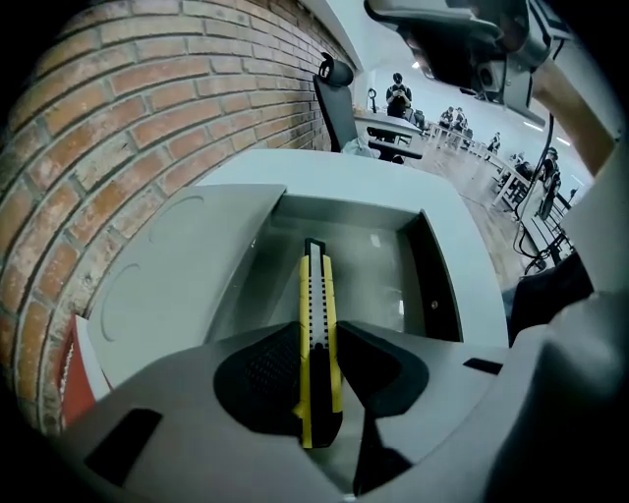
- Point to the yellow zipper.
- I don't see the yellow zipper anywhere in the frame.
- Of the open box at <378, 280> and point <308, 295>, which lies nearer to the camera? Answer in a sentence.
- Pretty sure it's point <308, 295>.
